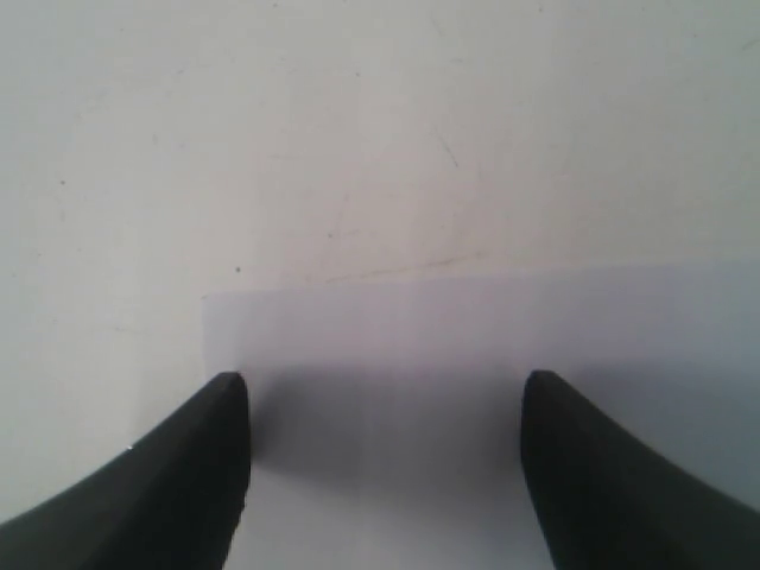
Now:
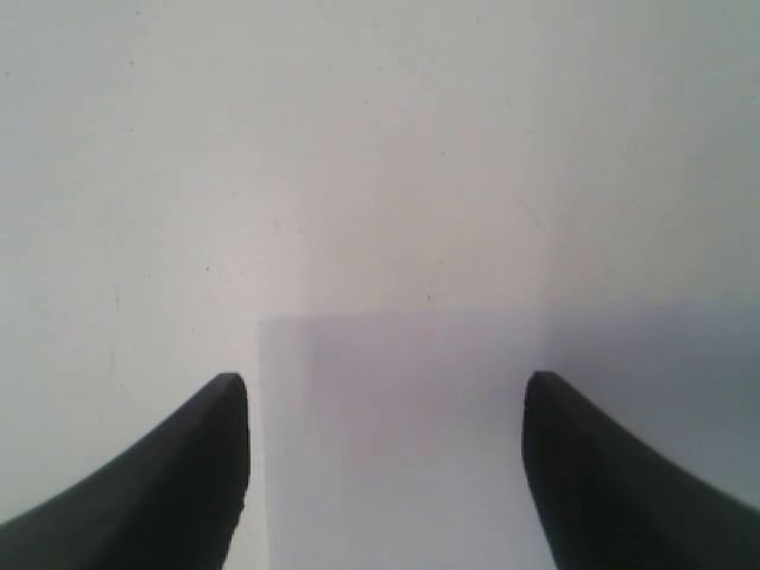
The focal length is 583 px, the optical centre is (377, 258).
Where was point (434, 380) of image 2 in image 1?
[336, 319]
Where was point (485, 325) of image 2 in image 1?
[399, 260]
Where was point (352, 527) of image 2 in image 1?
hidden
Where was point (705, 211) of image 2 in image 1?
[644, 151]
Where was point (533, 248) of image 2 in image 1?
[460, 177]
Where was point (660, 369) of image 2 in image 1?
[584, 319]
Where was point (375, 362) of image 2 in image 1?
[270, 295]
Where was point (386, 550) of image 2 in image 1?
[264, 514]
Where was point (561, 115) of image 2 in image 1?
[502, 29]
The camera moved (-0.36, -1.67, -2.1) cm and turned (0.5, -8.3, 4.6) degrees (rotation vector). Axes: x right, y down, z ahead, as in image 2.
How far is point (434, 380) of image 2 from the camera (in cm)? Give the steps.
Match in image 1: (336, 319)
Lens distortion: small
With the camera's turn undone = (336, 319) rotated by (-0.5, 8.3, -4.6) degrees = (426, 324)
Shift in y = 324 - 380 = -56 px
Pixels from centre = 324 - 258 = 66 px
Depth = (focal length · move down - pixels from centre · move ahead) / shift = (583 · (-1.67) - 66 · (-2.1)) / (-56) = (-973.61 - (-138.6)) / (-56) = -835.01 / (-56) = 14.9 cm
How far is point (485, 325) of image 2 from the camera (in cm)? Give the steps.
Match in image 1: (399, 260)
Lens distortion: small
With the camera's turn undone = (399, 260) rotated by (-0.5, 8.3, -4.6) degrees = (485, 260)
Shift in y = 260 - 325 = -65 px
Pixels from centre = 260 - 258 = 2 px
Depth = (focal length · move down - pixels from centre · move ahead) / shift = (583 · (-1.67) - 2 · (-2.1)) / (-65) = (-973.61 - (-4.2)) / (-65) = -969.41 / (-65) = 14.9 cm
